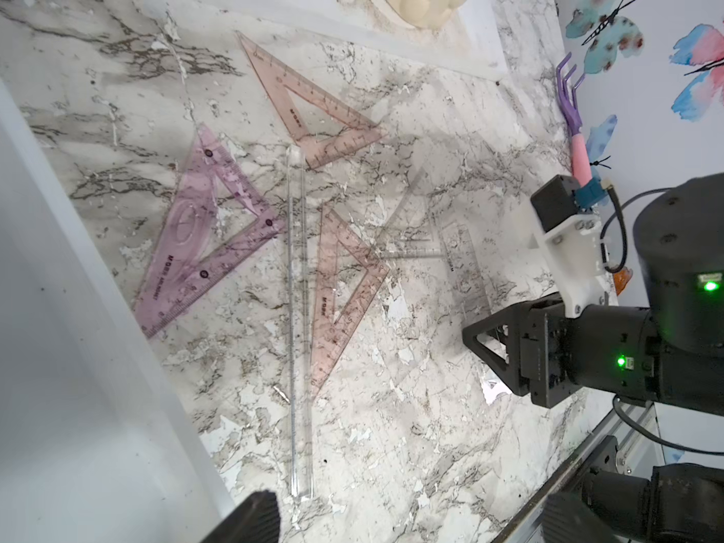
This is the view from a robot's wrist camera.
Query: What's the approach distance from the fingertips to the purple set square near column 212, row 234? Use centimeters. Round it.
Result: 14 cm
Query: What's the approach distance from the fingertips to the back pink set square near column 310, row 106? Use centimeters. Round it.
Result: 23 cm
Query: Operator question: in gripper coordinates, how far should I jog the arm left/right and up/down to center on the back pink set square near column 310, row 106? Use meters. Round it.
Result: left: 0.07 m and up: 0.10 m
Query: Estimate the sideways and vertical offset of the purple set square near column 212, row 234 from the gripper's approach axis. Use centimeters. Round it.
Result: left: 12 cm and up: 4 cm
